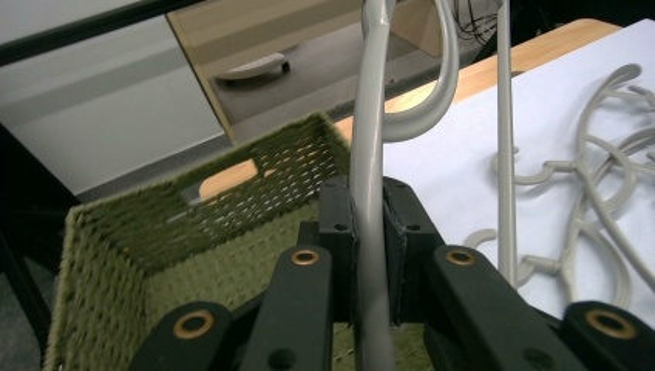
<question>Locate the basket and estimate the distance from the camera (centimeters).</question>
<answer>(116, 255), 33.9 cm</answer>
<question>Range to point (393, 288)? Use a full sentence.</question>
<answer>The range from the camera to point (393, 288) is 8.1 cm.</answer>
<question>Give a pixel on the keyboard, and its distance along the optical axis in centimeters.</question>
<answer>I can't tell, because I don't see any keyboard.</answer>
